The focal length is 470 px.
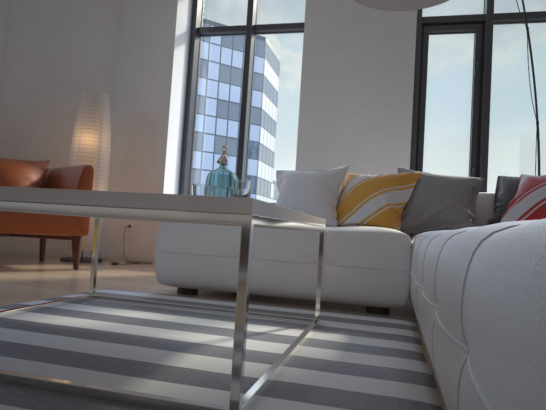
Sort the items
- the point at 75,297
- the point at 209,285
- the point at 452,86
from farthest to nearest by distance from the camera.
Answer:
the point at 452,86
the point at 209,285
the point at 75,297

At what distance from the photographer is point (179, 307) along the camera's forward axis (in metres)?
2.10

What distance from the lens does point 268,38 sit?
4949 millimetres

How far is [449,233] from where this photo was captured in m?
1.18

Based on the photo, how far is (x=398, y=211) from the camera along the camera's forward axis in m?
2.87

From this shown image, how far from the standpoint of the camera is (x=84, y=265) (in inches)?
154

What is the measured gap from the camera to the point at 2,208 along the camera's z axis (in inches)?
42.4

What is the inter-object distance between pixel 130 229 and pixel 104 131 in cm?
99

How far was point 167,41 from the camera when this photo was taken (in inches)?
186

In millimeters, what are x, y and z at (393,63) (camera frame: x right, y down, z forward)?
(1058, -1241, 4161)

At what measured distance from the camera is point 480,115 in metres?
4.38

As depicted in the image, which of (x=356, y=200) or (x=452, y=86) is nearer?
(x=356, y=200)

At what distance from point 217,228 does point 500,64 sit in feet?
11.0

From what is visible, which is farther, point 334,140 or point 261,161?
point 261,161

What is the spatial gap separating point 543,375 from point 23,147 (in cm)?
485

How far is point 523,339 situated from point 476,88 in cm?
452

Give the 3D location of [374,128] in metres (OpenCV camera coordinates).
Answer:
(0.89, -0.67, 4.16)

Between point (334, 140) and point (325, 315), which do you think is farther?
point (334, 140)

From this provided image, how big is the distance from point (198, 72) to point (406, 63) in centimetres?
222

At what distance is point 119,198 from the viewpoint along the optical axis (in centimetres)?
101

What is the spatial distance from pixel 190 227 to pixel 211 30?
10.5ft

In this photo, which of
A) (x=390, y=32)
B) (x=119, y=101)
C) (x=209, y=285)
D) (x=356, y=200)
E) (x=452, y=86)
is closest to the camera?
(x=209, y=285)

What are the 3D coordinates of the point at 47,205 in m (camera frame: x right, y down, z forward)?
(-0.50, 0.00, 1.05)
